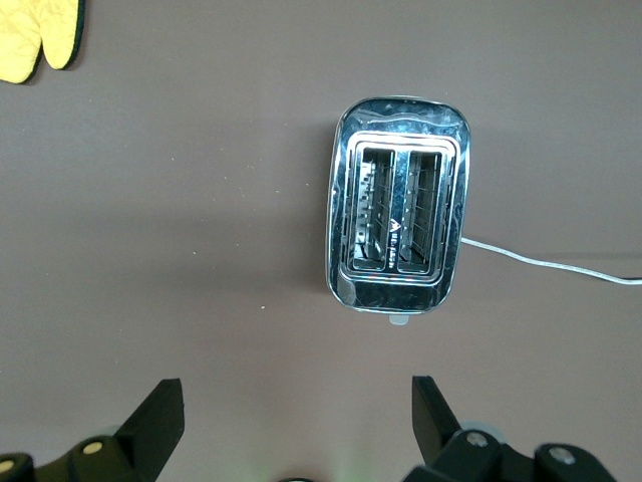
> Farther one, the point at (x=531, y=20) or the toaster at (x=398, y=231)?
The point at (x=531, y=20), by depth.
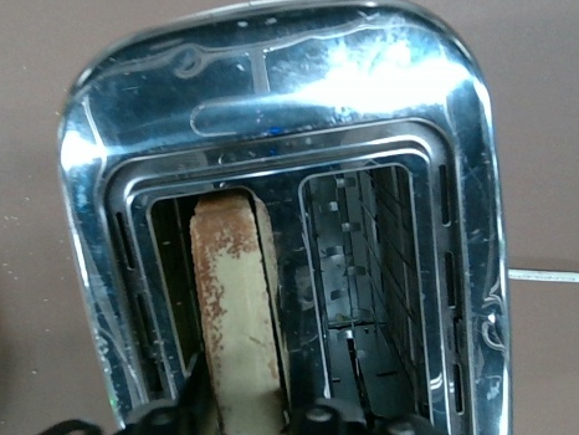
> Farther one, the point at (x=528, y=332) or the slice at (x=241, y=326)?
The point at (x=528, y=332), by depth.
